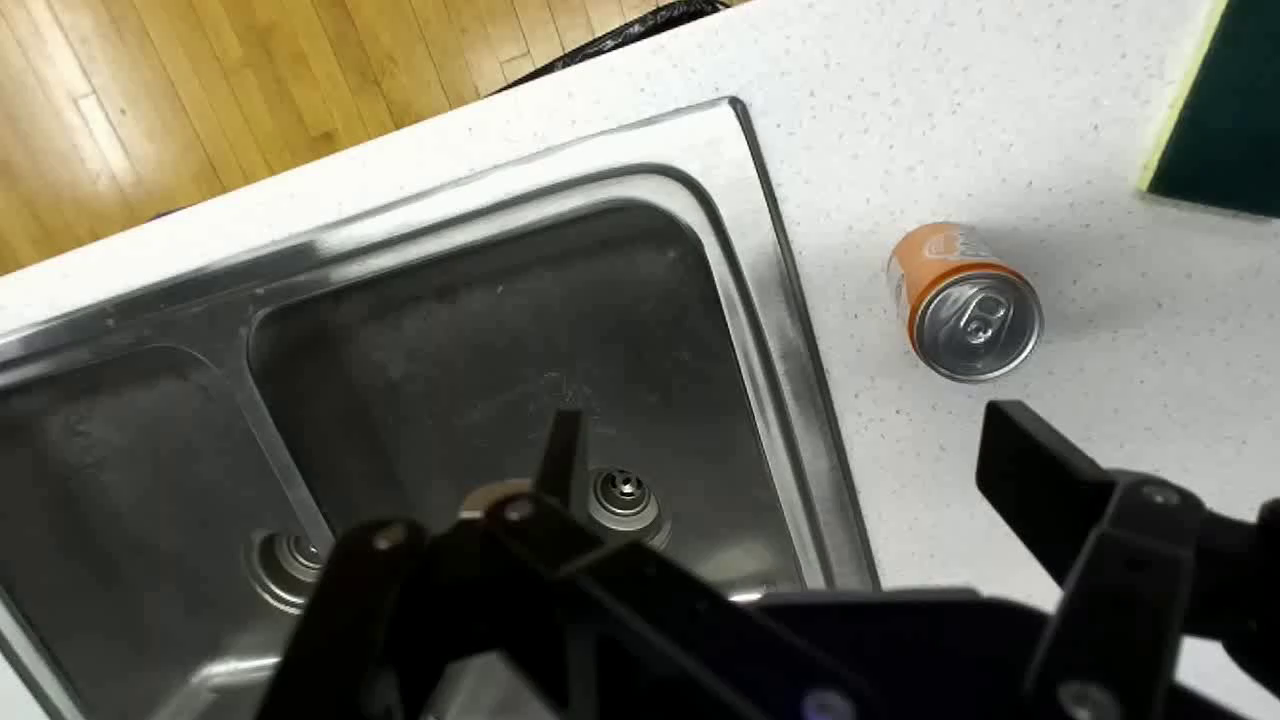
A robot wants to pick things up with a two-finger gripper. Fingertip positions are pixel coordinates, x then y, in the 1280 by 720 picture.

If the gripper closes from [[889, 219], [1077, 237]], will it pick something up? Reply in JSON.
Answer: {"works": false, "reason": "slips"}

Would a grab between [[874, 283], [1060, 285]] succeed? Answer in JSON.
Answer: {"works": true}

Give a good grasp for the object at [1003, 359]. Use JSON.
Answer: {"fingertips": [[890, 344], [1041, 262]]}

